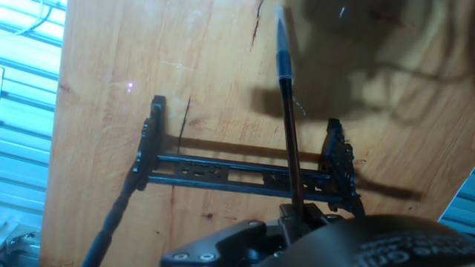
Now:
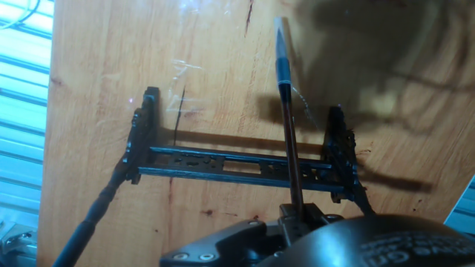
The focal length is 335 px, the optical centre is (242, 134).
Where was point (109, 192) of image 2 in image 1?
[122, 202]
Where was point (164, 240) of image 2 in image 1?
[164, 242]
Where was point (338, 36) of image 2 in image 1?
[339, 53]
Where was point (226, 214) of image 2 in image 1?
[226, 218]
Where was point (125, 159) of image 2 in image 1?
[135, 168]
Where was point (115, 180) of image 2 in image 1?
[127, 190]
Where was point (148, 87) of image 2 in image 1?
[155, 96]
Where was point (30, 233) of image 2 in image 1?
[33, 234]
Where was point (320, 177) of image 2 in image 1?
[319, 187]
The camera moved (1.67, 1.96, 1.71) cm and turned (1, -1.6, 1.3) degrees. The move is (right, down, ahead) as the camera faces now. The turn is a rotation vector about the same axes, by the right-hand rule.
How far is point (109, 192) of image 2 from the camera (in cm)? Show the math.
In image 1: (122, 202)
Lens distortion: small
Without the rotation = (122, 202) rotated by (-1, 1.6, -1.3) degrees = (134, 210)
Disparity in x = 134 - 109 = 25 px
Pixels from centre = 134 - 242 = -108 px
Depth = (focal length · move right - pixels from centre · move ahead) / disparity = (335 · 1.67 - (-108) · 1.71) / 25 = (559.45 - (-184.68)) / 25 = 744.13 / 25 = 29.8 cm
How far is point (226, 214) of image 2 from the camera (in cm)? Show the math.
In image 1: (226, 218)
Lens distortion: small
Without the rotation = (226, 218) rotated by (-1, 1.6, -1.3) degrees = (237, 224)
Disparity in x = 237 - 226 = 11 px
Pixels from centre = 237 - 242 = -5 px
Depth = (focal length · move right - pixels from centre · move ahead) / disparity = (335 · 1.67 - (-5) · 1.71) / 11 = (559.45 - (-8.55)) / 11 = 568 / 11 = 51.6 cm
